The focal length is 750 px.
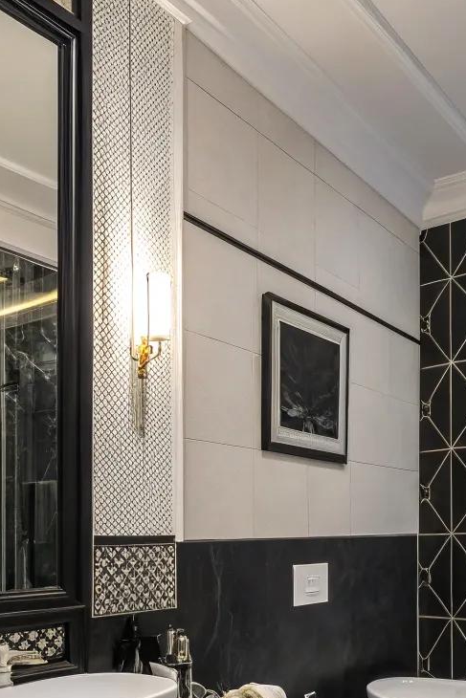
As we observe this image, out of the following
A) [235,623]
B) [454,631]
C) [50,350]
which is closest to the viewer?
[50,350]

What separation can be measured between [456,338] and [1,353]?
264 centimetres

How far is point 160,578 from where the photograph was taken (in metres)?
2.11

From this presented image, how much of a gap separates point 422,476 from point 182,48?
2.30m

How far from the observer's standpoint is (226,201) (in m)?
2.69

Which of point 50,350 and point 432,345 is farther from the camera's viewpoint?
point 432,345

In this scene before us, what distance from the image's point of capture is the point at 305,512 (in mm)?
2859

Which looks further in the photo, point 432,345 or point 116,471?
point 432,345

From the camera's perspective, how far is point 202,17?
2637 mm

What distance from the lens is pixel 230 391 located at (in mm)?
2565

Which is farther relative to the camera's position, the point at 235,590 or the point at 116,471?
the point at 235,590

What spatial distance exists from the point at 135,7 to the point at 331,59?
2.81ft

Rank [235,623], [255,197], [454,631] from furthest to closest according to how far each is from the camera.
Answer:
[454,631] > [255,197] > [235,623]

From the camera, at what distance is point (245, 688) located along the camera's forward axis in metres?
2.13

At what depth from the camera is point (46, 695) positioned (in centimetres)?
157

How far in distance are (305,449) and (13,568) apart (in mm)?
1425

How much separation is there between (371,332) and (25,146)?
1.97 meters

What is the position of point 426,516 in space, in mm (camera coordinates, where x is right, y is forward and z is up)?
(985, 3750, -861)

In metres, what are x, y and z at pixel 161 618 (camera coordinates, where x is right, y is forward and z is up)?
(-0.21, 2.09, -0.79)

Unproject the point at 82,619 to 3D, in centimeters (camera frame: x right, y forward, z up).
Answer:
(-39, 183, -70)

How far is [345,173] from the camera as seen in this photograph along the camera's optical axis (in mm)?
3461

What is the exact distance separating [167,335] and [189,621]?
872 mm

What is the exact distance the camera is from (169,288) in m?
2.25
